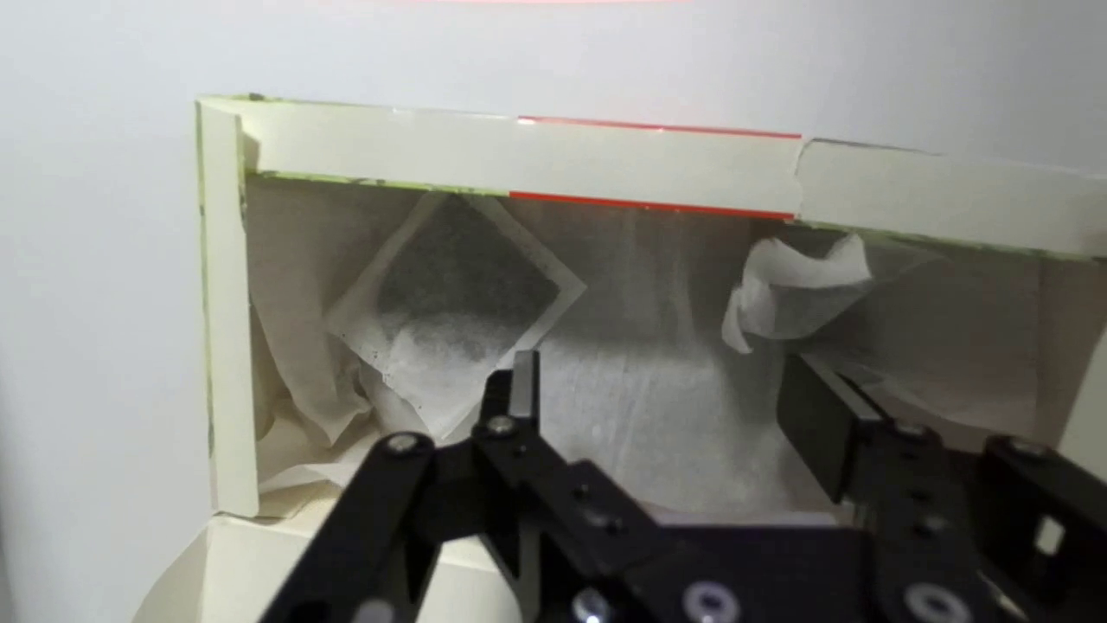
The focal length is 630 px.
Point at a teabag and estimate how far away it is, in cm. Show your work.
Position in the image: (463, 291)
Opposite edges: (380, 374), (521, 226)
Size in the image = √((521 - 380)² + (374 - 226)²) = 204 px
Real size ≈ 8.0 cm
Distance from the camera = focal length · real size / size in the image = 630 · 8.0 / 204 = 24.7 cm
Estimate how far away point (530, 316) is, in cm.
22.3
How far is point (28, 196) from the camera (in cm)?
32.7
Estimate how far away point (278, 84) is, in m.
0.29
